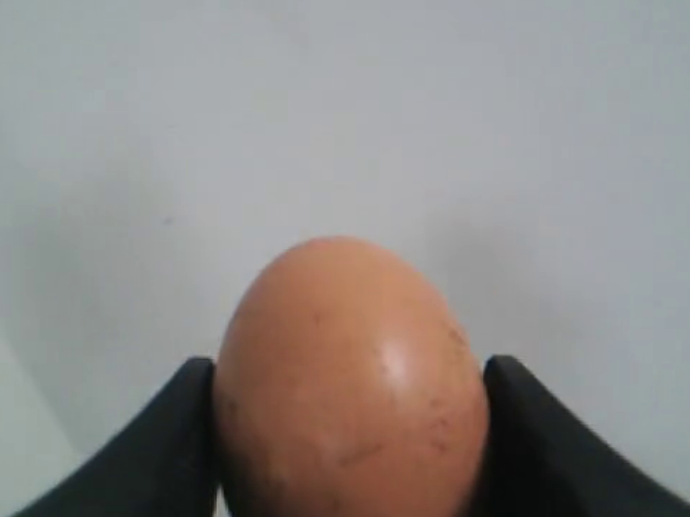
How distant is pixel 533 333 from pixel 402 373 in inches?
19.07

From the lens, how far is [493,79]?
484 millimetres

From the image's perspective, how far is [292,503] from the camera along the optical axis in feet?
0.325

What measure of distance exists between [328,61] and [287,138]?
0.239 ft

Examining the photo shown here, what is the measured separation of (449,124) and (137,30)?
26.4cm

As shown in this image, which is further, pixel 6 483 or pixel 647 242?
pixel 6 483

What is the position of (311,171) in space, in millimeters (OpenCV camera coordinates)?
(-27, -70, 561)

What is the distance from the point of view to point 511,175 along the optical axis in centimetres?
50.9

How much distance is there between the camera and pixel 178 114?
0.586m

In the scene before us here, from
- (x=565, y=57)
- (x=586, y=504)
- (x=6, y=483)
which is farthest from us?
(x=6, y=483)

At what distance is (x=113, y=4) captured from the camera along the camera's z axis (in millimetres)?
558

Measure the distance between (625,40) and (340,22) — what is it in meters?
0.193

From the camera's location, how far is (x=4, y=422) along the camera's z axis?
0.886 meters

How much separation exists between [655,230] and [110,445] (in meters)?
0.473

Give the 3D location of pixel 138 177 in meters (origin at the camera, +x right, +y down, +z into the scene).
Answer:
(-0.186, -0.074, 0.636)

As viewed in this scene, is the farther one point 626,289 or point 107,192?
point 107,192

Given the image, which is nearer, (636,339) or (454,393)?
(454,393)

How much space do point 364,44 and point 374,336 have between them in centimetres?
43.2

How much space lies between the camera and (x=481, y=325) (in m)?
0.573

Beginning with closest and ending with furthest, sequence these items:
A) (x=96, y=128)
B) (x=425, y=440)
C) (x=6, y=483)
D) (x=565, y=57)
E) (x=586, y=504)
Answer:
(x=586, y=504) → (x=425, y=440) → (x=565, y=57) → (x=96, y=128) → (x=6, y=483)

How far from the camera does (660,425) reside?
0.551m

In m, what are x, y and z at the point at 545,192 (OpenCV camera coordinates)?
(0.145, -0.047, 0.504)

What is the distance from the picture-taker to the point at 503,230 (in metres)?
0.528
